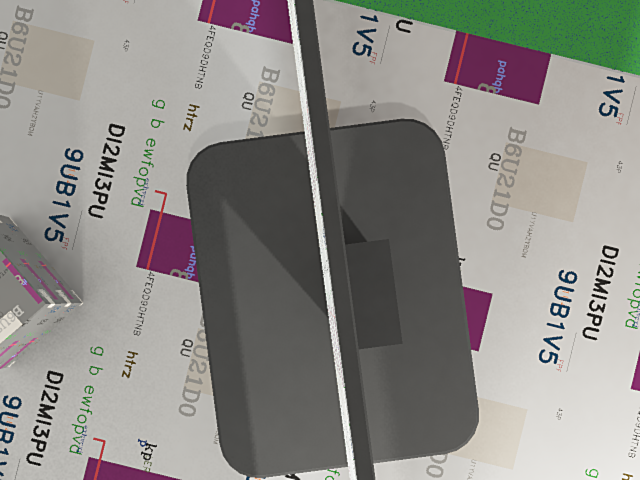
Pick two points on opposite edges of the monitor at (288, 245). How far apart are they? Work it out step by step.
Real span ≈ 17.0 cm
Opposite edges: (195, 257), (454, 224)
Span in pixels = sqrt((454 - 195)^2 + (257 - 224)^2) = 261 px
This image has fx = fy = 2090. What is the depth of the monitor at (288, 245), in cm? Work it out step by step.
Depth = focal length * real span / span in pixels = 2090 * 17.0 / 261 = 136.1 cm
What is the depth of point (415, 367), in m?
1.36
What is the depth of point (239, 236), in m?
1.36
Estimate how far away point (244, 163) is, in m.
1.36
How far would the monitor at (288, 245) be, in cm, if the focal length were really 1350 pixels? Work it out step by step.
Depth = focal length * real span / span in pixels = 1350 * 17.0 / 261 = 87.9 cm
